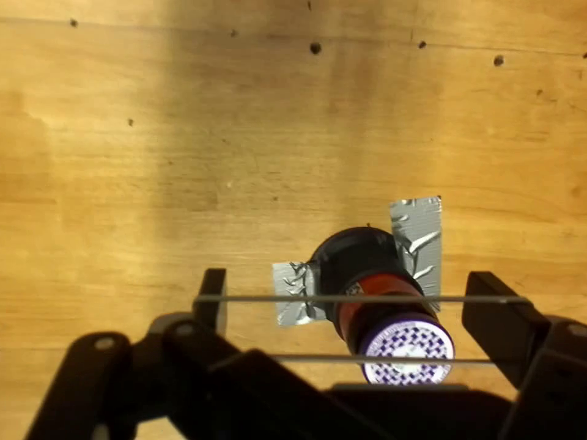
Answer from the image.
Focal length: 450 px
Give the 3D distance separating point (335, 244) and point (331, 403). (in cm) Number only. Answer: 34.7
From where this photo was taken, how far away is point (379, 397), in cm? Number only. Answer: 9.4
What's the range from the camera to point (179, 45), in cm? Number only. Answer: 36.2
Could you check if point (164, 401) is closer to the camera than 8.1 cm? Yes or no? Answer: No
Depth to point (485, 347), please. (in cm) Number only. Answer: 15.0
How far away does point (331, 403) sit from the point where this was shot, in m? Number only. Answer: 0.080
